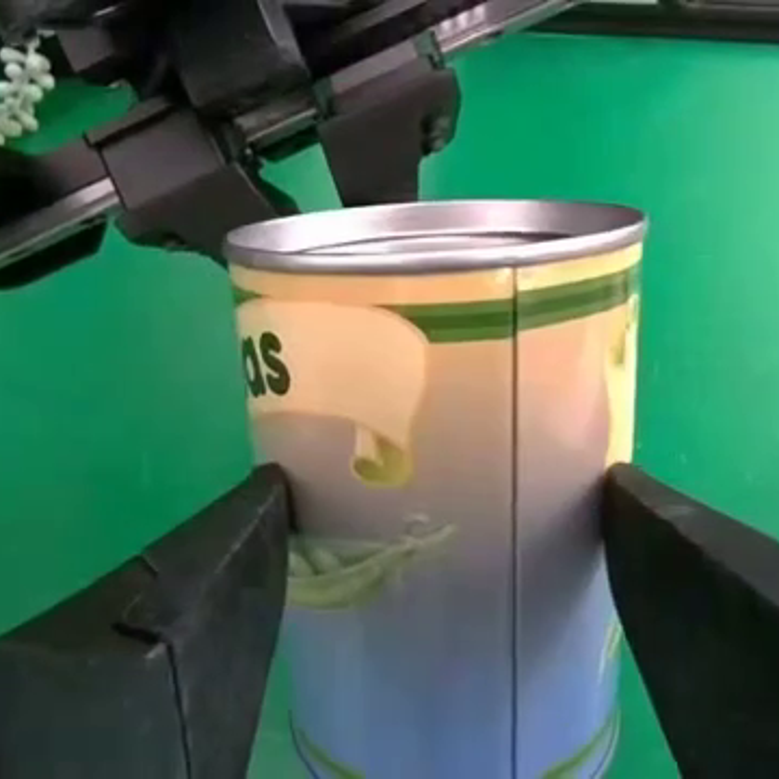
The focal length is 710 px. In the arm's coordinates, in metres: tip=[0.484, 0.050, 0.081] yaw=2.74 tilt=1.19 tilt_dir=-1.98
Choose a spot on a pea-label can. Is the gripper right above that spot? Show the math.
Pea-label can: at (444, 477)
Going straight down, the gripper lands at: (464, 504)
Error right in the image ≈ -0.004 m
Error up in the image ≈ -0.010 m (measured in the arm's xy plane; from this camera angle, the point appears above the landing spot)
Image right, in the arm's axes = (cos(yaw), sin(yaw)) = (cos(2.74), sin(2.74)) = (-0.920, 0.391)
Image up, in the arm's axes = (-sin(yaw), cos(yaw)) = (-0.391, -0.920)
Move = error right × image right + error up × image up = -0.004 × (-0.920, 0.391) + (-0.010) × (-0.391, -0.920) = (0.008, 0.008) m
Goal = tip + move = (0.484, 0.050) + (0.008, 0.008) = (0.492, 0.058) m
Length of the move = √(0.008² + 0.008²) = 0.011 m
Lined up (within 0.02 m)? 0.011 < 0.02, so yes
